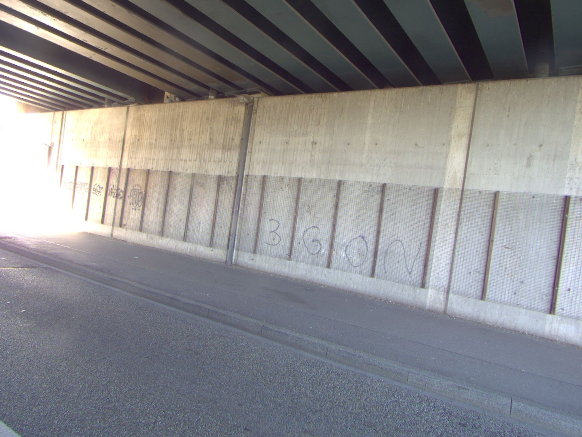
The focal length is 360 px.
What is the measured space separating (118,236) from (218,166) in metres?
4.91

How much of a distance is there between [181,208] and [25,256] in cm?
413

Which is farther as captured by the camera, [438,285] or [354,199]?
[354,199]

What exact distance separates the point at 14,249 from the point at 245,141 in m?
6.32

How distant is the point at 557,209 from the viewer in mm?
6474

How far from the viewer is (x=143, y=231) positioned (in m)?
11.7

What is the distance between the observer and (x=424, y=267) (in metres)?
7.47

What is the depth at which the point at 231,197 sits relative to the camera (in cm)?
1001

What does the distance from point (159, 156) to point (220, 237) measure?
12.1ft

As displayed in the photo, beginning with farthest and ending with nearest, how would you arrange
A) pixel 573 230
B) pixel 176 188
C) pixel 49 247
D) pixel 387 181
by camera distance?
pixel 176 188, pixel 49 247, pixel 387 181, pixel 573 230

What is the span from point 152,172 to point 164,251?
2642 mm

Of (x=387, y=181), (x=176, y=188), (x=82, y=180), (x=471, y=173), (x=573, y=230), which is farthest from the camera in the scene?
(x=82, y=180)

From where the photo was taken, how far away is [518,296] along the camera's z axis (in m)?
6.65

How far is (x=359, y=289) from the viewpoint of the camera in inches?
317

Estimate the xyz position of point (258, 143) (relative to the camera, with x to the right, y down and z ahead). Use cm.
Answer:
(-90, -195, 973)

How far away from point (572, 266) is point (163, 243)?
33.3 feet

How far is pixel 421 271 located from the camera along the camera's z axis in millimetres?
7471

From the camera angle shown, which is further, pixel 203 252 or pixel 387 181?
pixel 203 252

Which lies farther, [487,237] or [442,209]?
[442,209]

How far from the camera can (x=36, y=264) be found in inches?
307

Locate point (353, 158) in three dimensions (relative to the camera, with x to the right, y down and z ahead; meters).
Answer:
(1.43, -1.32, 8.39)

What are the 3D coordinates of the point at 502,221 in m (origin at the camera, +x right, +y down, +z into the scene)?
(3.94, 0.05, 6.87)

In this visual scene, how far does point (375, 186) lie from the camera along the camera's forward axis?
8.06 metres
